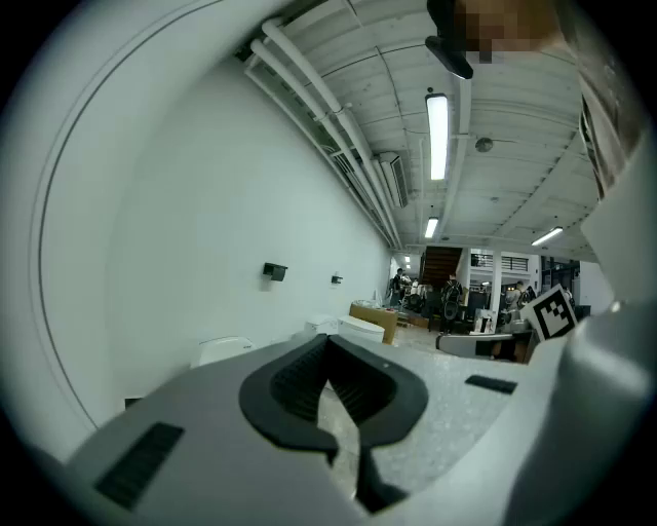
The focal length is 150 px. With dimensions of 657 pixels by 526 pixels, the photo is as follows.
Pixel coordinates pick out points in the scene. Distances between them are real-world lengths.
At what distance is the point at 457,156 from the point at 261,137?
7.367 ft

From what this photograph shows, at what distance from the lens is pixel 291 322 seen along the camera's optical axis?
152.2 cm

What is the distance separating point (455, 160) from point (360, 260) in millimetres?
2316

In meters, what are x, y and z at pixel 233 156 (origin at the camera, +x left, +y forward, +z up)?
(0.679, 0.891, 0.746)

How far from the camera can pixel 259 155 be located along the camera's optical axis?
3.492 ft

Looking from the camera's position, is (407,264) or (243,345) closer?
(243,345)

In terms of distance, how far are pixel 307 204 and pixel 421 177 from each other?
170.7cm

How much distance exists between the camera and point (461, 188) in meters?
2.05

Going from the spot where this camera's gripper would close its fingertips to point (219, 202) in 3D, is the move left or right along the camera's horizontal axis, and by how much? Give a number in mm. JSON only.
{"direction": "left", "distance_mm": 731}

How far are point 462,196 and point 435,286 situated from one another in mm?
3792

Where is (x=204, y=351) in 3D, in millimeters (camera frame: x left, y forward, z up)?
(618, 588, -461)

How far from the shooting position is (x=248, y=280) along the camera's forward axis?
1114mm

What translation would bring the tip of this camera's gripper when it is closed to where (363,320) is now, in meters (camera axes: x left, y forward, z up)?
(-0.632, 2.515, -1.016)

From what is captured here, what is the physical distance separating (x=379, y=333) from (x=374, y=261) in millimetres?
2197

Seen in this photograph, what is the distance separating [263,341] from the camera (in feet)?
4.04

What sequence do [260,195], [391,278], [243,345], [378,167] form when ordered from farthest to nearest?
[391,278]
[378,167]
[260,195]
[243,345]

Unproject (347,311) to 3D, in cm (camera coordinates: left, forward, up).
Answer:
(-35.0, 269.8, -93.1)

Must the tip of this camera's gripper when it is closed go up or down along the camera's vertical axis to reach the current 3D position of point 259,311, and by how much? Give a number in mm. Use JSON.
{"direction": "down", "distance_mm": 380}

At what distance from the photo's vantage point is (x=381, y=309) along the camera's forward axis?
266.4 cm

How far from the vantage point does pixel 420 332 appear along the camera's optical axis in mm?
3605

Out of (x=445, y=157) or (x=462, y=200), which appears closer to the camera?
(x=445, y=157)

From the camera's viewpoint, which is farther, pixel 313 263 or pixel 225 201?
pixel 313 263

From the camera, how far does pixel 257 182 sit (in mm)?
1092

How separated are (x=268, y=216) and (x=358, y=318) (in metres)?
2.29

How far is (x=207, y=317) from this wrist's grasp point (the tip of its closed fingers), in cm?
114.3

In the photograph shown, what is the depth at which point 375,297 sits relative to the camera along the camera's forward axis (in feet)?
13.45

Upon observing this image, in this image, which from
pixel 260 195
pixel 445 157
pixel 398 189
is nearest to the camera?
pixel 260 195
